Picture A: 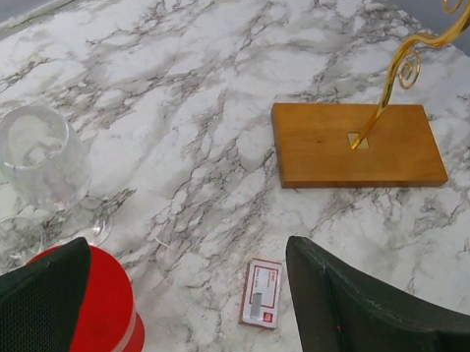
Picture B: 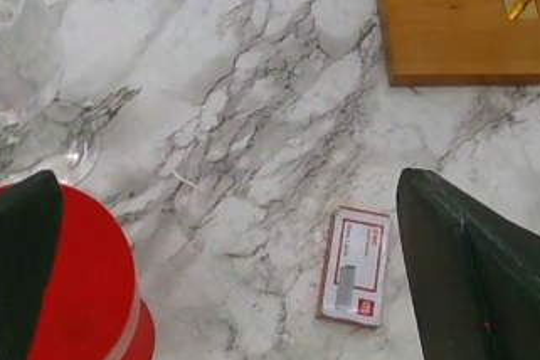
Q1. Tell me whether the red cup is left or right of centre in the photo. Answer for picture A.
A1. Left.

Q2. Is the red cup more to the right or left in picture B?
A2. Left.

